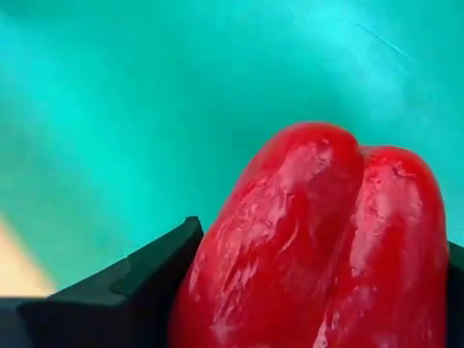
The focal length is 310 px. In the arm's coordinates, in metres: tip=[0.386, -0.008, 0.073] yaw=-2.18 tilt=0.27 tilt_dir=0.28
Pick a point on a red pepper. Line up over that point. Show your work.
Red pepper: at (317, 272)
Spot straight below the gripper: (294, 231)
Gap right in the picture ≈ 0.010 m
Gap up in the picture ≈ 0.005 m (measured parallel to the ground, though from here the point appears below the landing spot)
Picture right, in the arm's axes = (cos(yaw), sin(yaw)) = (cos(-2.18), sin(-2.18)) = (-0.572, -0.820)
Picture up, in the arm's axes = (-sin(yaw), cos(yaw)) = (0.820, -0.572)
Move = gap right * picture right + gap up * picture up = 0.010 * (-0.572, -0.820) + 0.005 * (0.820, -0.572) = (-0.002, -0.011) m
Target = tip + move = (0.386, -0.008) + (-0.002, -0.011) = (0.384, -0.019) m
Length of the move = sqrt((-0.002)^2 + (-0.011)^2) = 0.011 m
Lined up already (within 0.02 m)? 0.011 < 0.02, so yes
